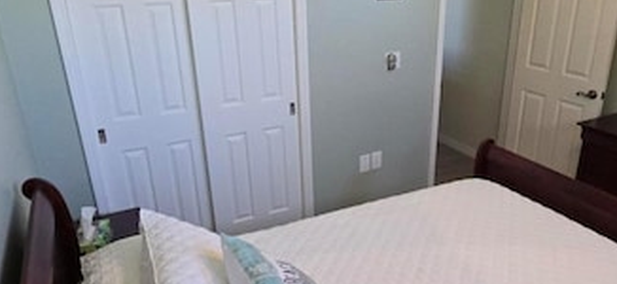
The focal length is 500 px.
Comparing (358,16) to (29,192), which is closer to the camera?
(29,192)

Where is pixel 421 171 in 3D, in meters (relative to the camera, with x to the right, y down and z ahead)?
(0.84, 0.22, 3.63)

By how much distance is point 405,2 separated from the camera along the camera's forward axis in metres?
3.12

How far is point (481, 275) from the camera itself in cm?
165

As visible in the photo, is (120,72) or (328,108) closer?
(120,72)

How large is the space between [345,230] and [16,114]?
4.89 feet

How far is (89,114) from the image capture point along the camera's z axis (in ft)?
8.55

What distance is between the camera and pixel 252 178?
3109mm

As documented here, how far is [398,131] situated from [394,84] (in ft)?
1.13

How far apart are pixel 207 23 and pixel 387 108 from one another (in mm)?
1288

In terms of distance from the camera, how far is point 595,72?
295cm

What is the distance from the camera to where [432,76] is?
337 centimetres

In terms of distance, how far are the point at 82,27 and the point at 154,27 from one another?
0.32 meters

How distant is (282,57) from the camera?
2.92 m

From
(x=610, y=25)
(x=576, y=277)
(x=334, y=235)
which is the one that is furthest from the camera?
(x=610, y=25)

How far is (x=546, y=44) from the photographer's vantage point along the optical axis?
3.27m

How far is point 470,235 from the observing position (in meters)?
1.89

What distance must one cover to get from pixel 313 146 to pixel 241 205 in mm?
574

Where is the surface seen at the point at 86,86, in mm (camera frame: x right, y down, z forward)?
(-1066, -269, 2563)

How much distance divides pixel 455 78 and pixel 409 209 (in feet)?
8.57

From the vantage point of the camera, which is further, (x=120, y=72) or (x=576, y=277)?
(x=120, y=72)

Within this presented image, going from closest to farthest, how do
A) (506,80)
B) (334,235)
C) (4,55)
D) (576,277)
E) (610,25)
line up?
1. (576,277)
2. (334,235)
3. (4,55)
4. (610,25)
5. (506,80)

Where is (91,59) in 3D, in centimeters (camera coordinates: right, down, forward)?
(-103, -40, 254)
